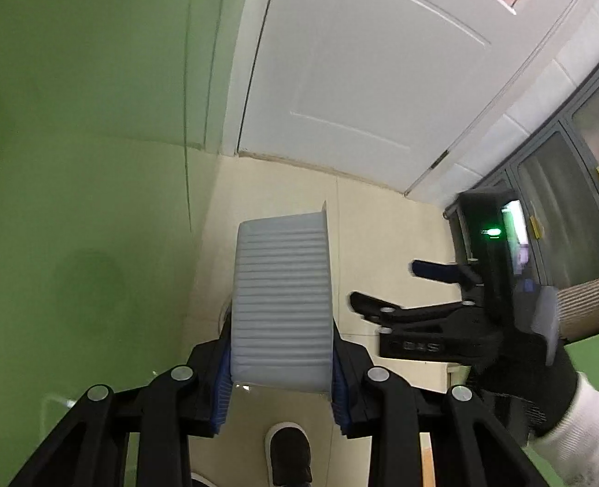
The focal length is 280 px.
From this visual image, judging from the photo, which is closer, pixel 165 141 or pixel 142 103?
pixel 142 103

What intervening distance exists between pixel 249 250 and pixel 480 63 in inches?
33.75

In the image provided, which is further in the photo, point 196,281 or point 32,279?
point 196,281

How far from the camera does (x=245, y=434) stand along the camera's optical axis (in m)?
0.617

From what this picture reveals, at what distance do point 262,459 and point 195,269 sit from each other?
22.55 inches

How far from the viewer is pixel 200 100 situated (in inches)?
15.01

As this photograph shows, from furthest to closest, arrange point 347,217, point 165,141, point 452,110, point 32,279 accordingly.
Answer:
1. point 347,217
2. point 452,110
3. point 165,141
4. point 32,279

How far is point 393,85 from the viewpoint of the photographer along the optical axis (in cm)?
68.7

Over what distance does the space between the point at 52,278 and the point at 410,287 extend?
1.032 meters

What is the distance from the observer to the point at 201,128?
462mm

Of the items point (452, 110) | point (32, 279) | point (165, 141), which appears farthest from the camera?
point (452, 110)

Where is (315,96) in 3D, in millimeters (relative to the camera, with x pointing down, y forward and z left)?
(-429, 753, -55)

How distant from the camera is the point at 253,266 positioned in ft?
0.350

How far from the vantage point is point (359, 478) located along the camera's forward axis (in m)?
0.637

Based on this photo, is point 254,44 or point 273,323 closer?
point 273,323

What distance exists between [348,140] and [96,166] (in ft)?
2.905

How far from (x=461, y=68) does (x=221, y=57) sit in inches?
25.01

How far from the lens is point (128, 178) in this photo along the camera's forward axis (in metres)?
0.186

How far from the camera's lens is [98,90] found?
0.332 ft

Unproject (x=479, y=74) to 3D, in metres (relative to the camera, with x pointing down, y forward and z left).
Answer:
(-0.484, 0.585, -0.530)

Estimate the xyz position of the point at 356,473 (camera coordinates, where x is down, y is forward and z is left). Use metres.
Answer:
(0.695, 0.643, -0.191)

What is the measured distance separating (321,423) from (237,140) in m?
0.933

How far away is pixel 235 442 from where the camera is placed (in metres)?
0.598
